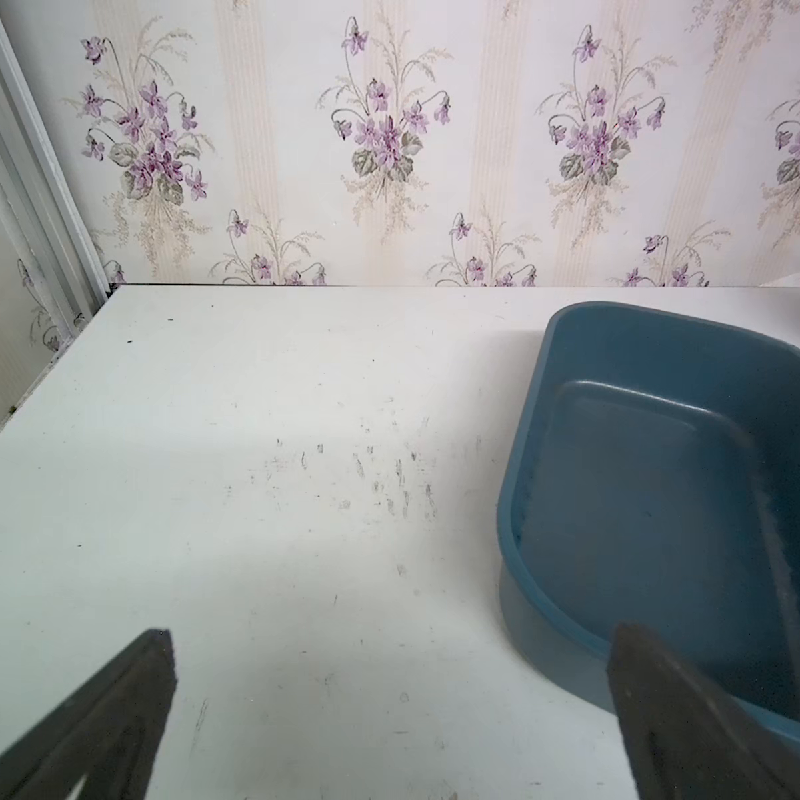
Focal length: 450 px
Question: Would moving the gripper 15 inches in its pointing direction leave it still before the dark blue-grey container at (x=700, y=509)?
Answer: no

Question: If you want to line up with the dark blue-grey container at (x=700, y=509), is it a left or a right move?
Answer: right

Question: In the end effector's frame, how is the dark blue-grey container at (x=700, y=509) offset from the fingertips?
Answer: 7.3 inches right, then 3.6 inches down, then 5.8 inches forward

